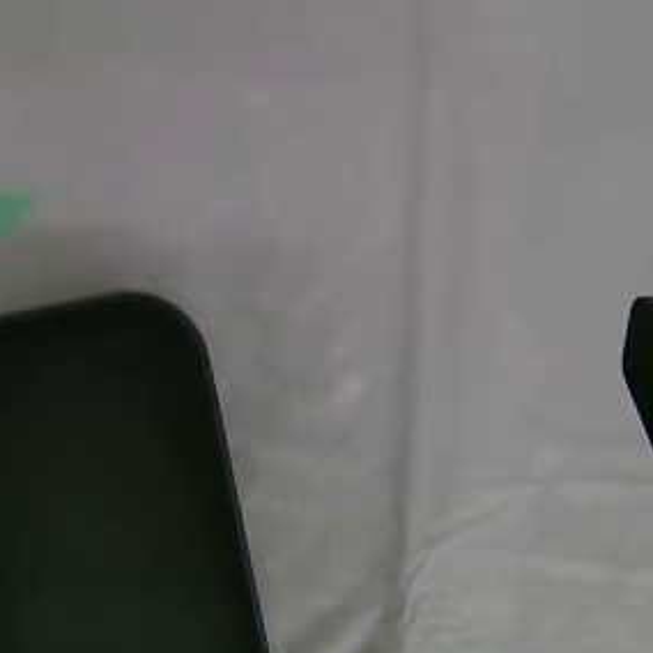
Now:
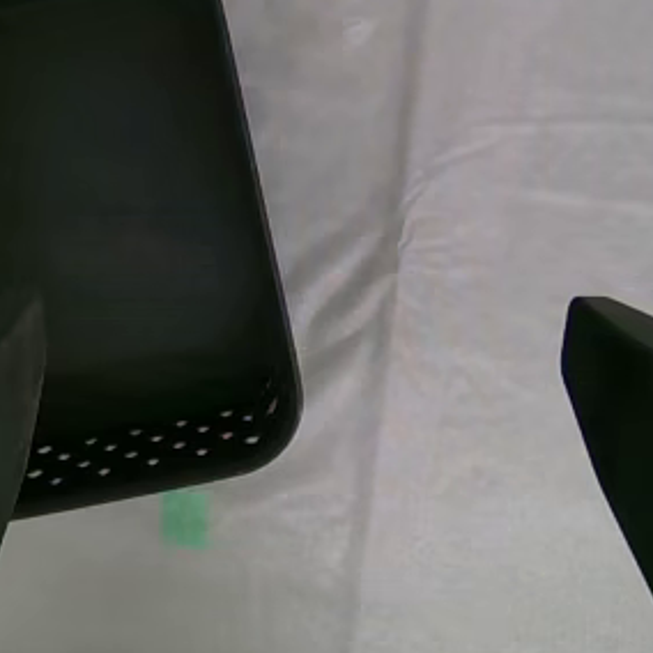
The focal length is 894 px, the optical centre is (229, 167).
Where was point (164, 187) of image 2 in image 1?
[147, 555]
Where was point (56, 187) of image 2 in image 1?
[31, 555]
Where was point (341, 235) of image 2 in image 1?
[339, 612]
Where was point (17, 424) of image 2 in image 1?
on the gripper
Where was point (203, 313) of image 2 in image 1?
out of view
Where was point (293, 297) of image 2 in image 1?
out of view
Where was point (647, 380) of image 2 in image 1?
on the gripper
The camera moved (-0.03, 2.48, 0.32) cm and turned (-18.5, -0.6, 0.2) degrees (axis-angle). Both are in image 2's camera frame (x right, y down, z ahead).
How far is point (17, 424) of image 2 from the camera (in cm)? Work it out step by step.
Same point in image 1: it moves with the camera, so can't triangulate
Estimated depth: about 9.5 cm
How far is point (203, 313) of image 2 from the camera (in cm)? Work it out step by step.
Same point in image 1: out of view, so can't triangulate
Estimated depth: about 36.7 cm
